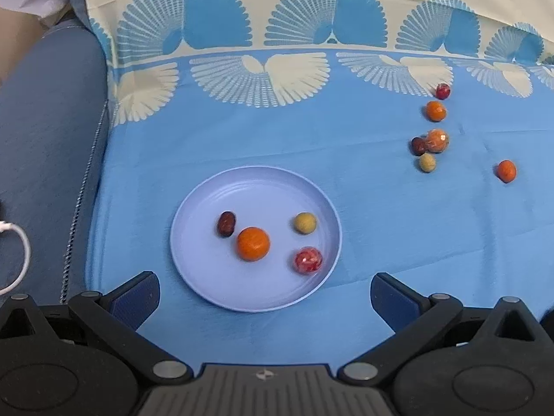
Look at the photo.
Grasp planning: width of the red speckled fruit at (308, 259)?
Roughly 3.2 cm.
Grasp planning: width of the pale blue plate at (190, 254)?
Roughly 19.8 cm.
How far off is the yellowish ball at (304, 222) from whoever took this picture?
Roughly 38.4 cm.
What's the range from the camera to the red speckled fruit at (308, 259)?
Roughly 34.4 cm.
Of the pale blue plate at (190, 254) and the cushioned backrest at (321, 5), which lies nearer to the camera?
The pale blue plate.
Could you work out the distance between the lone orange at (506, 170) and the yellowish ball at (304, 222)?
Roughly 35.8 cm.
